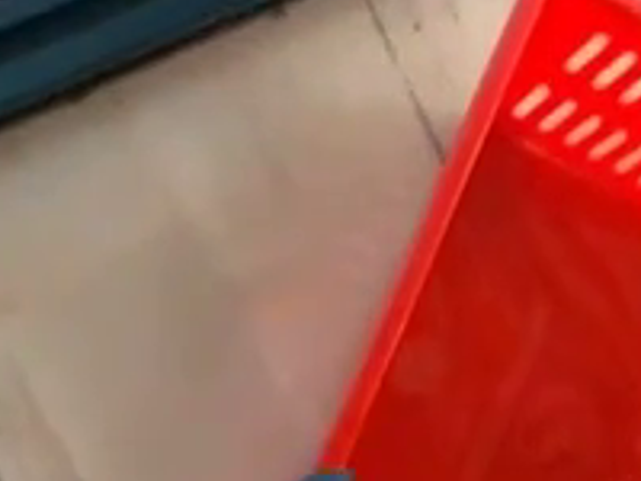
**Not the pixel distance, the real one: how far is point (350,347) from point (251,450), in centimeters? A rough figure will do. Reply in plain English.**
The Euclidean distance from point (350,347) to point (251,450) measures 3 cm.

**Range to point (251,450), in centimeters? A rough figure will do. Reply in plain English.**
The depth of point (251,450) is 23 cm.

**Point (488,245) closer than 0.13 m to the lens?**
no

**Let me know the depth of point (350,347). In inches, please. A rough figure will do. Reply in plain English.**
In this image, the depth of point (350,347) is roughly 9 in.

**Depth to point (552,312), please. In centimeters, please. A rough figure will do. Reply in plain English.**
The camera is separated from point (552,312) by 25 cm.

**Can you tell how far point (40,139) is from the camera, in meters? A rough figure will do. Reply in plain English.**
The range from the camera to point (40,139) is 0.23 m.

